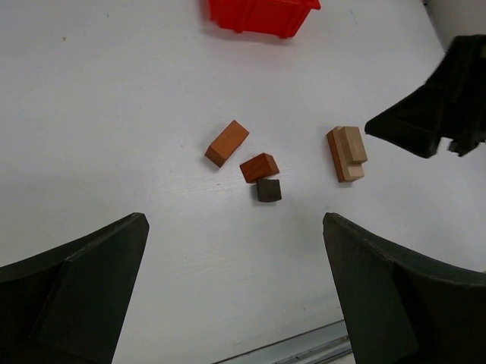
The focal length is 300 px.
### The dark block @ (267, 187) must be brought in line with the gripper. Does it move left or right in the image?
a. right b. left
b

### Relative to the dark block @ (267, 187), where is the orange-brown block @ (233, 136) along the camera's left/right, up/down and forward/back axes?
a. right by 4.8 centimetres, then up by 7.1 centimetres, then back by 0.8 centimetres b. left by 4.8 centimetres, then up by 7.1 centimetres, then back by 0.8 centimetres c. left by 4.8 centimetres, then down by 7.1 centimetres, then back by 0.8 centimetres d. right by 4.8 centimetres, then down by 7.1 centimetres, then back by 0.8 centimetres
b

